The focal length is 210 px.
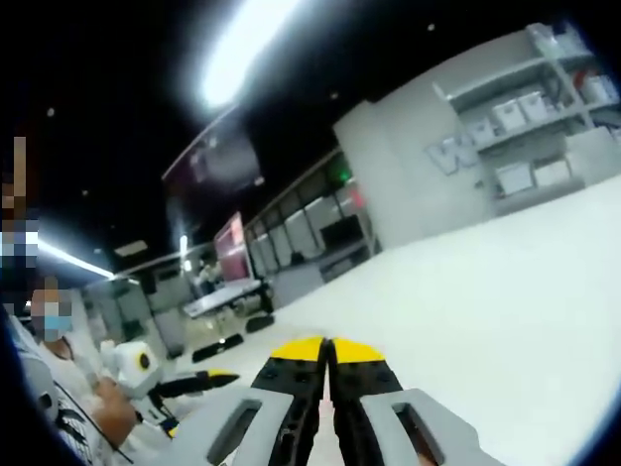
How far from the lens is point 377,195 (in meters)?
2.657

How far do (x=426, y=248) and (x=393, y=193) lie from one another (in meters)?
1.832

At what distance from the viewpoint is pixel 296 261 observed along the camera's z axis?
270.4cm

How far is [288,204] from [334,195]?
4.295 ft

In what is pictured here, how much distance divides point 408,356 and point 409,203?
8.154 feet

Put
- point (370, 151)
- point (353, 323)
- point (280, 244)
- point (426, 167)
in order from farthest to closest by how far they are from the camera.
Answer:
point (280, 244) → point (370, 151) → point (426, 167) → point (353, 323)

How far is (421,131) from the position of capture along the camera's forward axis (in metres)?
2.201

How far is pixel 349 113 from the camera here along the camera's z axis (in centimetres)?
266.7

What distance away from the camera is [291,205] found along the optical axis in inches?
184.24

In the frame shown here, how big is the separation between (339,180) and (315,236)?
126.9 cm

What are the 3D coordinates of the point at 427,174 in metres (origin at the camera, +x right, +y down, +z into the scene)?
(1.460, -0.763, 2.286)

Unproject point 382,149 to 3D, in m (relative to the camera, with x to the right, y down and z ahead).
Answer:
(0.924, -1.105, 2.473)

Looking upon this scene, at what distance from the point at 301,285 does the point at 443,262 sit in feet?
6.948

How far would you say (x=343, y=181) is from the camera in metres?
3.666

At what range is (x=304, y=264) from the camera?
2.502 m

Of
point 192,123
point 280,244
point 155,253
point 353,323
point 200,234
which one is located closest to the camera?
point 353,323

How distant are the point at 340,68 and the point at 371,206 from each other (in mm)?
1887

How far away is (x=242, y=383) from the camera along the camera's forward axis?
0.928 ft

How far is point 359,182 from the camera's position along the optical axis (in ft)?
9.208

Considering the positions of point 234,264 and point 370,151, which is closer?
point 234,264

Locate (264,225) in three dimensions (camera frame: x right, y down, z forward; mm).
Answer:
(-1203, -197, 5389)

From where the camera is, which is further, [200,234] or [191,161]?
[200,234]

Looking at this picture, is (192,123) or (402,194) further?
(402,194)
